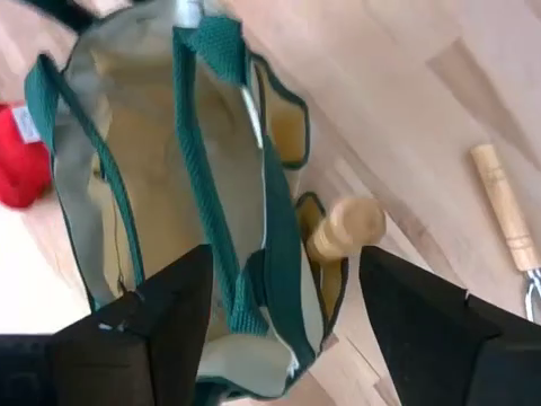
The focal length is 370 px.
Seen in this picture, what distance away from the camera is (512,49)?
281mm

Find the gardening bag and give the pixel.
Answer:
(185, 193)

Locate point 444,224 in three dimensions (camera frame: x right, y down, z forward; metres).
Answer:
(0.130, 0.017, 0.278)

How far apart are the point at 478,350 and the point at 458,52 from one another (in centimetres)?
28.8

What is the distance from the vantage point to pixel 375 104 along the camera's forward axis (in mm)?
292

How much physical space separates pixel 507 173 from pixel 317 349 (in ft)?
0.686

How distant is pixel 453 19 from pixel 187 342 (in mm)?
315

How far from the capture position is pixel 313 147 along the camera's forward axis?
29.6 centimetres

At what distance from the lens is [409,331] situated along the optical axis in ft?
0.265

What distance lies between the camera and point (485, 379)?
59 millimetres

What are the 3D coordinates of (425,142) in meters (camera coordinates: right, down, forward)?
(0.119, -0.046, 0.285)

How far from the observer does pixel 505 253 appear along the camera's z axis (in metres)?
0.271

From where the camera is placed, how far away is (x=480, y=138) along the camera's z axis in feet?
0.917

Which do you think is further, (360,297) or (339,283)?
(360,297)

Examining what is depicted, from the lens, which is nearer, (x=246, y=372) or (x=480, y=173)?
(x=246, y=372)

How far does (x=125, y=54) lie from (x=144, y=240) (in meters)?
0.090

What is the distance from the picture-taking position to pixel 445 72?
0.286 metres
